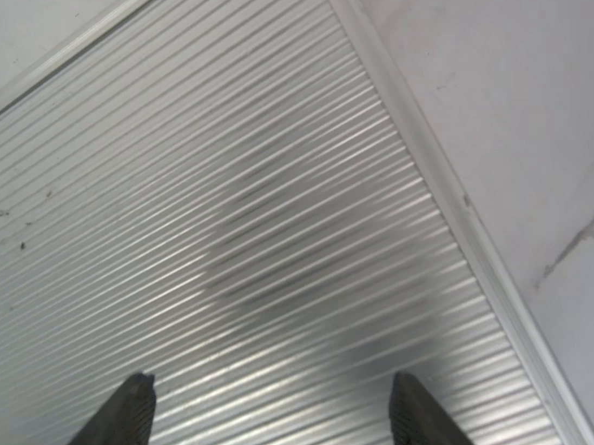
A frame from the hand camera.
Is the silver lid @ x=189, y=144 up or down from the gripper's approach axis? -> Up.
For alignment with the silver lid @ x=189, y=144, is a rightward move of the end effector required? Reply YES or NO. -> NO.
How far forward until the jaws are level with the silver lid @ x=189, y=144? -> About 6 centimeters.
